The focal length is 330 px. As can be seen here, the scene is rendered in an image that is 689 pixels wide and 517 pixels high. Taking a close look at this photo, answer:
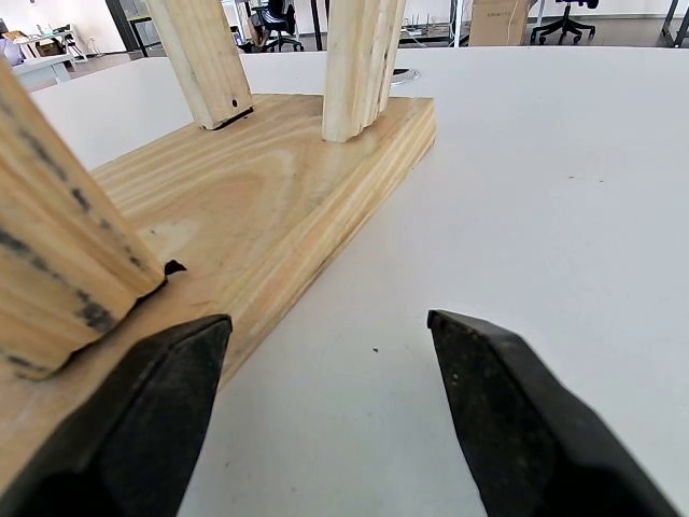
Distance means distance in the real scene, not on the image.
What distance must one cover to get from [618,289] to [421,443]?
98mm

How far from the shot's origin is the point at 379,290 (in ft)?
0.45

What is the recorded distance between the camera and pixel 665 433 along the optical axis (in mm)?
88

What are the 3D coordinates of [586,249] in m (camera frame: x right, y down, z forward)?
(0.104, -0.016, 0.138)

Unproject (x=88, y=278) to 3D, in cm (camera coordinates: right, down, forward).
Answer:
(-7.4, -0.2, 9.7)

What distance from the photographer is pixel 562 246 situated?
141mm

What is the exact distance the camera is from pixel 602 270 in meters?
0.13

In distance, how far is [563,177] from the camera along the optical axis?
0.582 feet

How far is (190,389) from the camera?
7.5 cm

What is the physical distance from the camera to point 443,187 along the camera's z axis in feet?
0.62

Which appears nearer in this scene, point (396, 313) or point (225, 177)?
point (396, 313)

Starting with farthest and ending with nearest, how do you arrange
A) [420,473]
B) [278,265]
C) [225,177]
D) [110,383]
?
[225,177] > [278,265] > [420,473] > [110,383]

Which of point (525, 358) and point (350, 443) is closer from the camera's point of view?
point (525, 358)

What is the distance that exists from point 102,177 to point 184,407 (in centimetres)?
21.7

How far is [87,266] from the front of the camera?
9.6cm

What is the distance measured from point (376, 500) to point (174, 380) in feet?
0.19

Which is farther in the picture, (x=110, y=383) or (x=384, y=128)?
(x=384, y=128)

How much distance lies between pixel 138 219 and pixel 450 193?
16.5cm

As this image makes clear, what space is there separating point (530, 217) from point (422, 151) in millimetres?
93

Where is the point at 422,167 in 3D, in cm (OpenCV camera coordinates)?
(5.4, -7.7, 21.2)

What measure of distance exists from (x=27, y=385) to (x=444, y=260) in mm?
154

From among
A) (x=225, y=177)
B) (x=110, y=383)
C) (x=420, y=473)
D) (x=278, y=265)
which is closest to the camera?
(x=110, y=383)

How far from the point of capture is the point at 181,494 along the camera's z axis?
7.2cm
